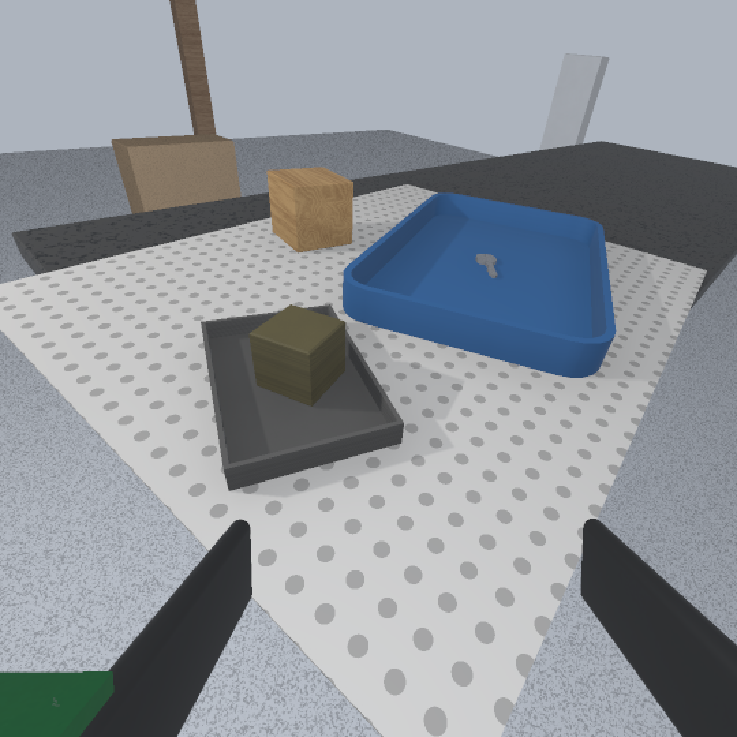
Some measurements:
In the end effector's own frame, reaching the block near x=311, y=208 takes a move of 83 millimetres to the left, 177 millimetres up and 303 millimetres forward.
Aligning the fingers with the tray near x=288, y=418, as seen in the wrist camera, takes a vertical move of 13 millimetres up.
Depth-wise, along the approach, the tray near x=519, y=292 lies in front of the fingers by 276 millimetres.
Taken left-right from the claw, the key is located 89 millimetres to the right.
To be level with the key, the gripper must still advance 320 millimetres.
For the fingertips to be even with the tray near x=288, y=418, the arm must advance 121 millimetres.
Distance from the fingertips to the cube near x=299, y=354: 134 millimetres.
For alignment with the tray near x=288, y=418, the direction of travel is left.
